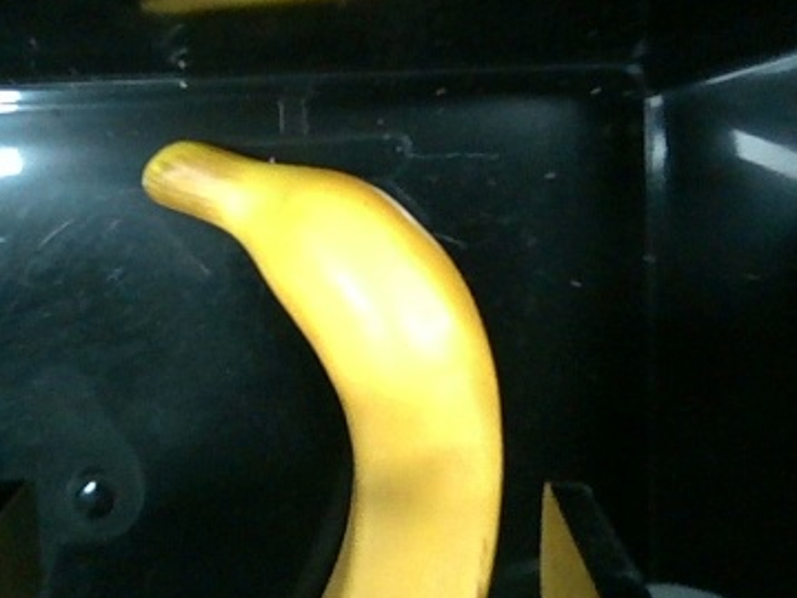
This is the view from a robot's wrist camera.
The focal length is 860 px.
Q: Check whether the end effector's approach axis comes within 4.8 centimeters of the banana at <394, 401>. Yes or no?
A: Yes.
